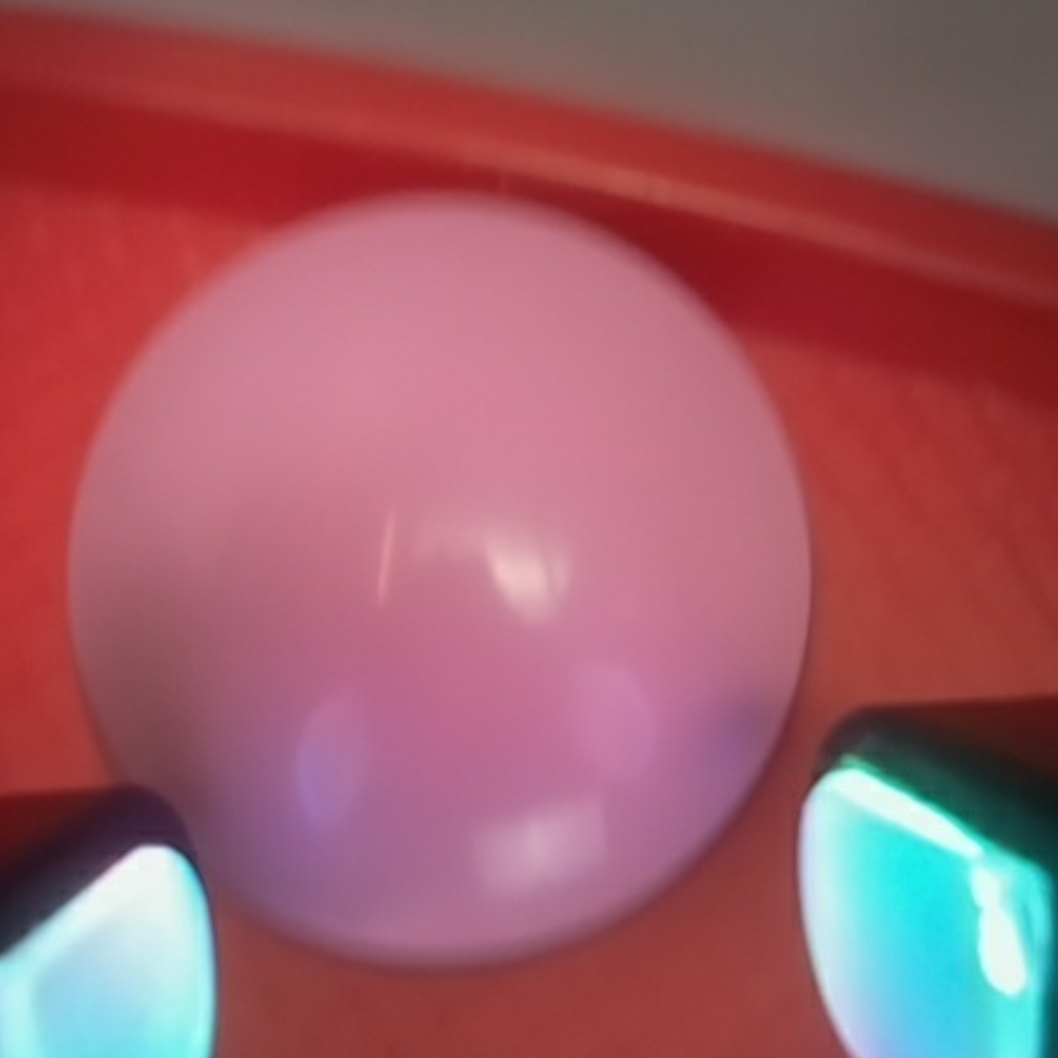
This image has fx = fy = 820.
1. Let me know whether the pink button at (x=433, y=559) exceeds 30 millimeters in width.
Yes.
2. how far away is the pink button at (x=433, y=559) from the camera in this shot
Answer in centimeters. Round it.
About 7 centimeters.
